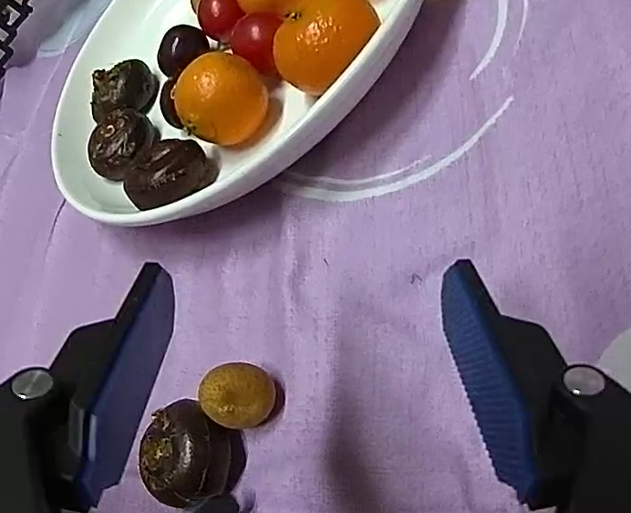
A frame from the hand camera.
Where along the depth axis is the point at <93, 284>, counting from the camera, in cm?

28.4cm

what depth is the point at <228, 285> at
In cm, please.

23.1cm

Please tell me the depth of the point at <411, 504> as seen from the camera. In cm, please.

15.6cm

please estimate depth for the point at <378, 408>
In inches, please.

6.9in

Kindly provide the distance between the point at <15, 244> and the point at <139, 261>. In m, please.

0.150m

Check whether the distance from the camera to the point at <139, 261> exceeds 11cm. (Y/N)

Y

